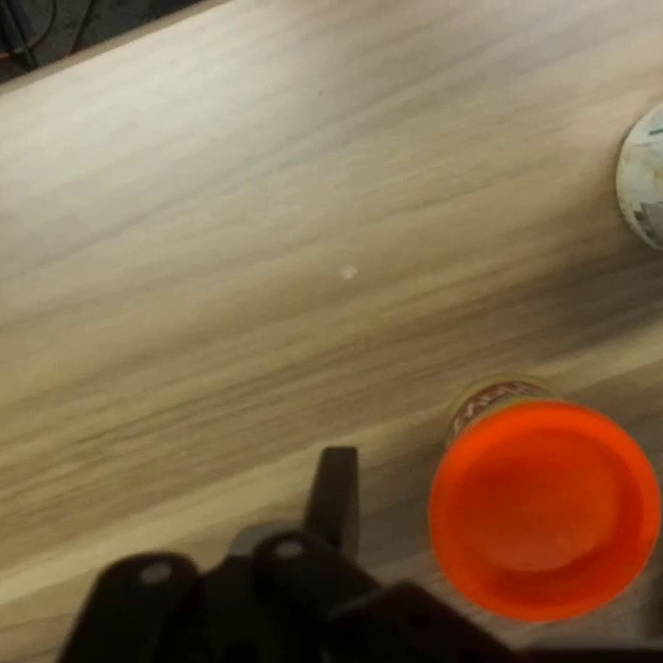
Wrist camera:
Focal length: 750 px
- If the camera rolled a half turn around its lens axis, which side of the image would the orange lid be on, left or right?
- left
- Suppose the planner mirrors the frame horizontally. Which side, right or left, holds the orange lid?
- left
